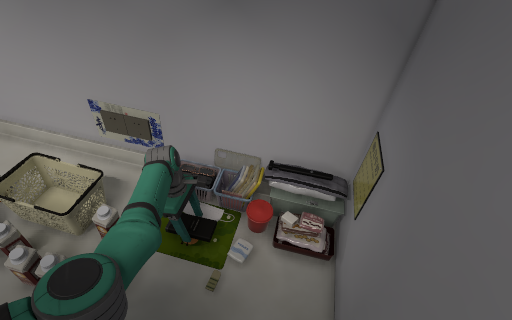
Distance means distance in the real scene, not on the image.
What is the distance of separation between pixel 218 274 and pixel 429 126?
657 millimetres

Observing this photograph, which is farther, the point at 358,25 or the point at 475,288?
the point at 358,25

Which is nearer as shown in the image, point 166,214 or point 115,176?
point 166,214

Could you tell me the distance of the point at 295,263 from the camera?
2.948 ft

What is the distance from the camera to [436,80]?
51.3 centimetres

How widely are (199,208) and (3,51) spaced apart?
0.783 m

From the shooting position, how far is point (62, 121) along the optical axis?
1074mm

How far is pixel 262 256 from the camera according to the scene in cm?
90.5

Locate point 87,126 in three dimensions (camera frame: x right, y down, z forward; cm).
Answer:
(-61.2, -12.2, 106.3)

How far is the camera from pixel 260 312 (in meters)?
0.788

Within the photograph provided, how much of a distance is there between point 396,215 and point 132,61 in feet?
2.571

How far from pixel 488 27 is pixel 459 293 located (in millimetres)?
348

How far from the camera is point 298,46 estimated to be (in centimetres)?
70.8

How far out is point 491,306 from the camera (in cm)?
29.0

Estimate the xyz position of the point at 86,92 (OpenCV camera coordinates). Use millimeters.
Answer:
(-553, -220, 954)

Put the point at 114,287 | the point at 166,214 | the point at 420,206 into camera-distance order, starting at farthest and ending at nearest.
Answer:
the point at 166,214, the point at 420,206, the point at 114,287

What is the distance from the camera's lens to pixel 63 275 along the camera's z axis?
1.284 ft

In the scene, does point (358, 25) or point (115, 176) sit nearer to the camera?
point (358, 25)

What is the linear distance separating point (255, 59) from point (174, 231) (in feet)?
1.855

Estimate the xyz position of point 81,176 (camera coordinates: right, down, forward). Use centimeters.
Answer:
(-55.9, 5.3, 93.7)

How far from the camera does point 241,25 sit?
704mm

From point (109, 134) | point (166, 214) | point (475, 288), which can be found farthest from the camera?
point (109, 134)

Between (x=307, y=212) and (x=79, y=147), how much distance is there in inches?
35.28
